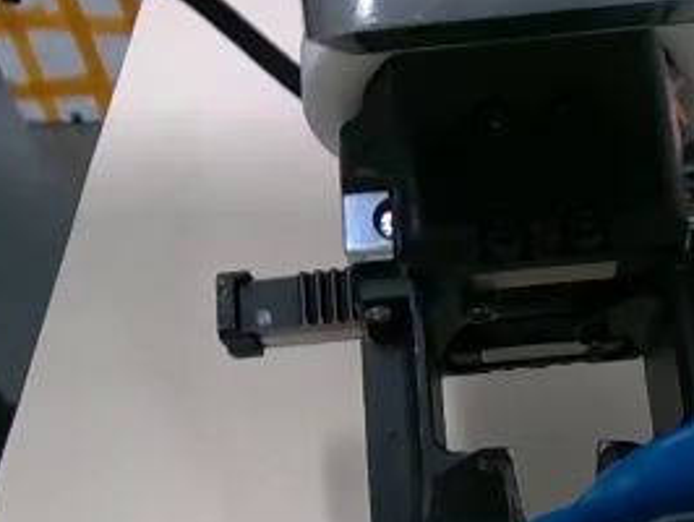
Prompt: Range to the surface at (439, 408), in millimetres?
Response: 130

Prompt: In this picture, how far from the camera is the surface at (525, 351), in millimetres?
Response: 156

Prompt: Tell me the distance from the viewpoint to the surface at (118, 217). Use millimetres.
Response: 280

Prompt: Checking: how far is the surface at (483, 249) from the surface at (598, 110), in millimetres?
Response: 21

